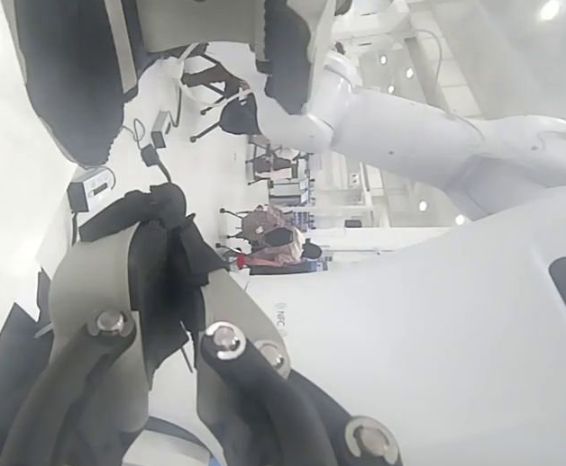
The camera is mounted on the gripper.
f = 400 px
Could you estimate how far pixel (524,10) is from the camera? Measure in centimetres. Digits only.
540.6
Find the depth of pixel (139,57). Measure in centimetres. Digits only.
14.7
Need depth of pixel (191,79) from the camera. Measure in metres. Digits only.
2.790
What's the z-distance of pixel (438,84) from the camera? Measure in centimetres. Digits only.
567.7
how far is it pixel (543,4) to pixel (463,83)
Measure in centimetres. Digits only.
96.5
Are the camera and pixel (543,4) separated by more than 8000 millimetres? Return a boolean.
false
